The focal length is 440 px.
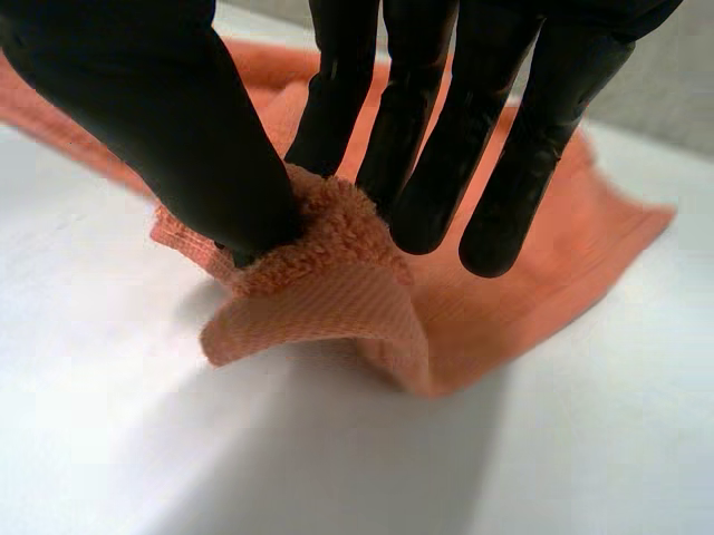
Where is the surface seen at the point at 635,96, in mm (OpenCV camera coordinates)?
(369, -219, 568)

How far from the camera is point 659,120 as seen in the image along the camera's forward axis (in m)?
0.566

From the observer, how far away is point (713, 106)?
0.534m

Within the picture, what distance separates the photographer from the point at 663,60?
0.539 metres

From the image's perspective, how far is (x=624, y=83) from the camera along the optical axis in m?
0.569

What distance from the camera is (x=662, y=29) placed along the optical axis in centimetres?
52.9

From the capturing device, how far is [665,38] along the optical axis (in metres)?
0.530

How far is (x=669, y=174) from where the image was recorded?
439 millimetres

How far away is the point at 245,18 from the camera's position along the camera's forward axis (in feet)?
2.389

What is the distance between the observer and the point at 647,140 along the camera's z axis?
0.560 metres
